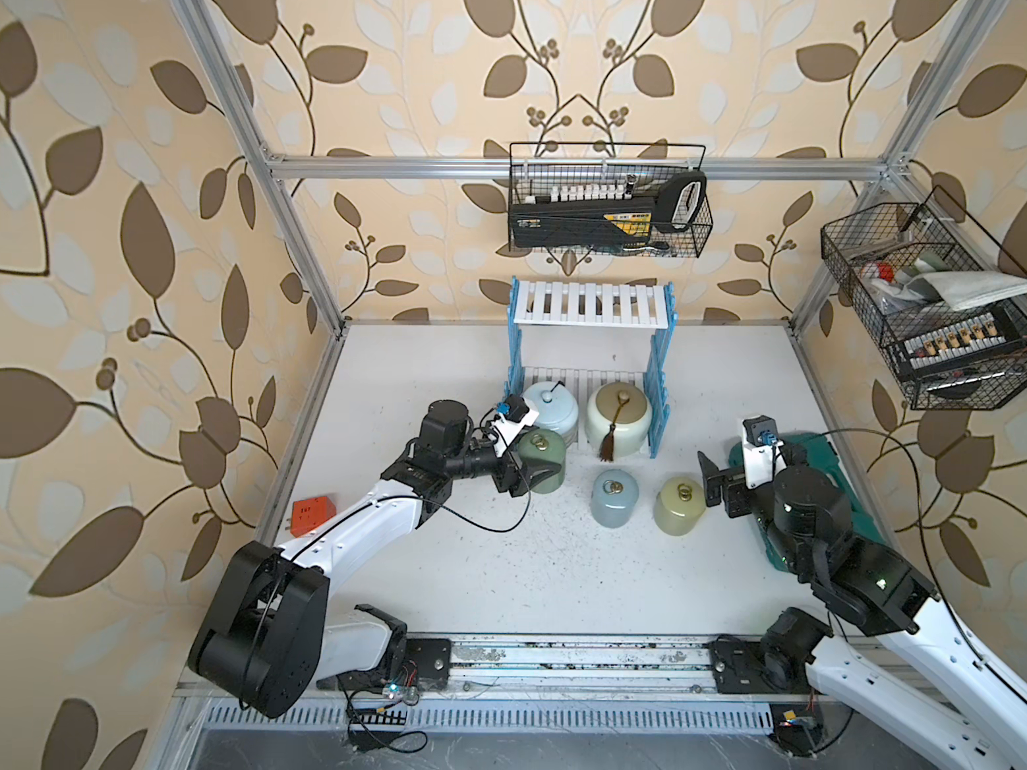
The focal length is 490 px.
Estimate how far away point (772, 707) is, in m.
0.720
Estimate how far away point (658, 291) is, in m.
0.897
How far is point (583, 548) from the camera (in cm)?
87.4
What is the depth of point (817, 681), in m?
0.621
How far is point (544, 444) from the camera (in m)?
0.787
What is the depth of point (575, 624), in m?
0.798
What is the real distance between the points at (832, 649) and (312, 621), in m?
0.633
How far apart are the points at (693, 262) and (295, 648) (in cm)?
103.3
